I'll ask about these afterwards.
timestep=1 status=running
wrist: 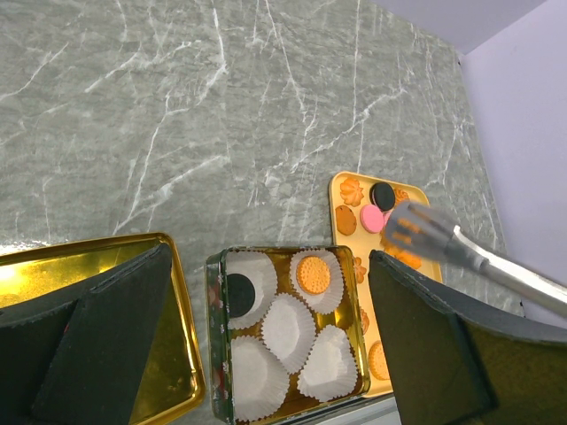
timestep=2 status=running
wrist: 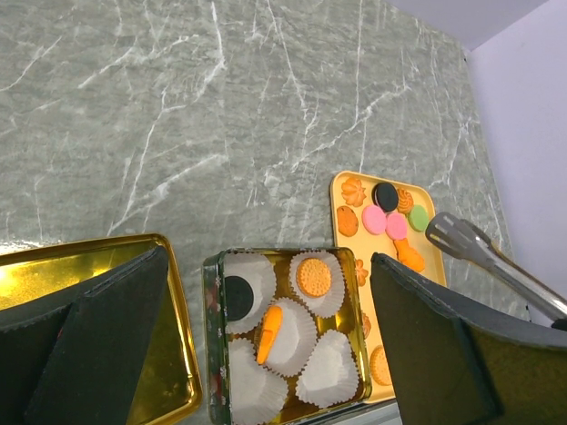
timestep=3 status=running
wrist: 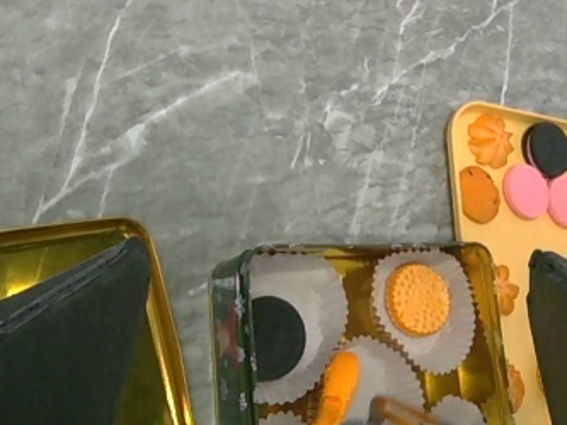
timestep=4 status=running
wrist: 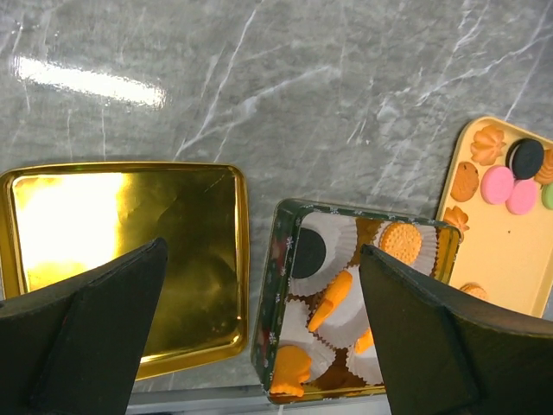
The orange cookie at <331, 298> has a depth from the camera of 11.9 inches.
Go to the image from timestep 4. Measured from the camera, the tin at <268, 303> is 11.6 inches away.
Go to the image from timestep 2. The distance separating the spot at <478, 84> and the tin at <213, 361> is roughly 35.5 inches.
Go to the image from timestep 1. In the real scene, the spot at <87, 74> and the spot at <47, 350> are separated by 14.9 inches, point to point.
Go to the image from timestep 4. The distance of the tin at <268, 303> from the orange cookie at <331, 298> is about 2.2 inches.
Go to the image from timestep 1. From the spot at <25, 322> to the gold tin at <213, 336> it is 11.8 inches.
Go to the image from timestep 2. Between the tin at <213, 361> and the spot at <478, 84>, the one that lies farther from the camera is the spot at <478, 84>.
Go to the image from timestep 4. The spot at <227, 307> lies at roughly 12.1 inches from the camera.
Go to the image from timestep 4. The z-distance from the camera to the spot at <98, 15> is 9.3 inches.
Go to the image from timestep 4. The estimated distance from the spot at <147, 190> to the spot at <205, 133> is 2.6 inches.
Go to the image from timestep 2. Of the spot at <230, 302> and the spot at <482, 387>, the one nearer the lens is the spot at <482, 387>.
